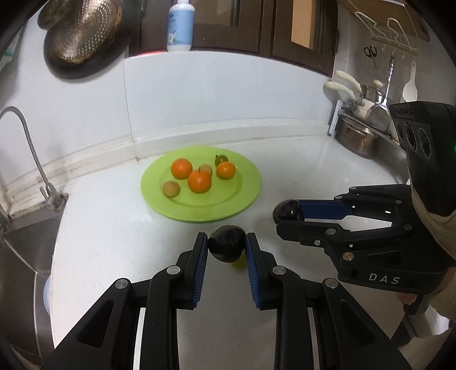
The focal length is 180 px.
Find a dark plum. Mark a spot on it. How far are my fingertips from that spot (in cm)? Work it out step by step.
Where the fingertips would meet: pixel (225, 238), depth ≈ 13.1 cm
Dark plum: pixel (226, 247), depth ≈ 11.2 cm
Ahead = object depth − fingertip depth = 11.2 − 13.1 = -1.9 cm
Right of the fingertips ≈ 0.0 cm
Down from the fingertips ≈ 0.1 cm
Total distance = √(ahead² + right² + down²) = √((-1.9)² + 0.0² + 0.1²) = 1.9 cm
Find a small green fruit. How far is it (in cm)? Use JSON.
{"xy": [221, 159], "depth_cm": 34.6}
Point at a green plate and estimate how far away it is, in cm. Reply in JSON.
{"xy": [245, 196], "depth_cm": 28.2}
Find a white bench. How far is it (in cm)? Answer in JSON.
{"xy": [113, 227], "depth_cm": 23.3}
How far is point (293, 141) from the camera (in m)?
0.53
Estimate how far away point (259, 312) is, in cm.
16.0
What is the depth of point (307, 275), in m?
0.19
